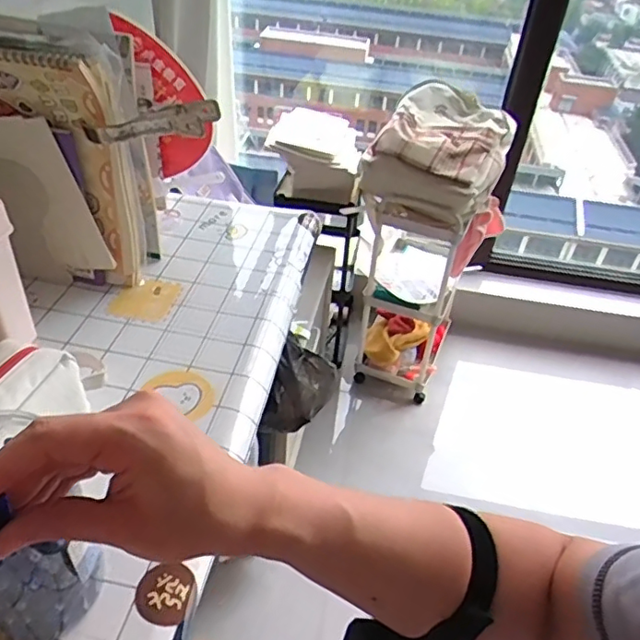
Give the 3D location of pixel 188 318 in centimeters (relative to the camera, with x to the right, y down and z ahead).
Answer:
(-16.3, -0.2, 72.7)

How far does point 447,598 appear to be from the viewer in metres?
0.36

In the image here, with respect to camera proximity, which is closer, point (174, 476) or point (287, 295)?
point (174, 476)

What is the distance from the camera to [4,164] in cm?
66.0

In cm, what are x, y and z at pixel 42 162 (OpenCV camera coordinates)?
(-30.7, -17.4, 64.8)

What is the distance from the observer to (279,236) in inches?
35.31

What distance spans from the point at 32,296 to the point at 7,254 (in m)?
0.15

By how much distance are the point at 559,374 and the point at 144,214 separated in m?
1.83

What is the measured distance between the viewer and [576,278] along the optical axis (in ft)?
6.61

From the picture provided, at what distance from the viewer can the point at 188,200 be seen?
0.95 metres

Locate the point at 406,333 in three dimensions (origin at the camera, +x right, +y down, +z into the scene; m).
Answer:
(0.261, 0.041, 1.774)

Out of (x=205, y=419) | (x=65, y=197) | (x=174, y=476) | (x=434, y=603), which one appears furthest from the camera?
(x=65, y=197)

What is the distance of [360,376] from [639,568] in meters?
1.41

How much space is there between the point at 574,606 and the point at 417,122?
4.090 feet

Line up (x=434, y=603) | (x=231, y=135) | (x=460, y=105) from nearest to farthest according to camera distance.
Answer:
1. (x=434, y=603)
2. (x=460, y=105)
3. (x=231, y=135)

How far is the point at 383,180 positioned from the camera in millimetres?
1368

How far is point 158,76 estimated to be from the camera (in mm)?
753

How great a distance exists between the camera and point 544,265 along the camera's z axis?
80.79 inches

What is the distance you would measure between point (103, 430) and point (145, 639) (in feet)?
0.80

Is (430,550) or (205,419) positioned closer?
(430,550)

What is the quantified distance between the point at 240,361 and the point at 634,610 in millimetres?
457

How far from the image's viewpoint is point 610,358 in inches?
78.65

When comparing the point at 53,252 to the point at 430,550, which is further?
the point at 53,252
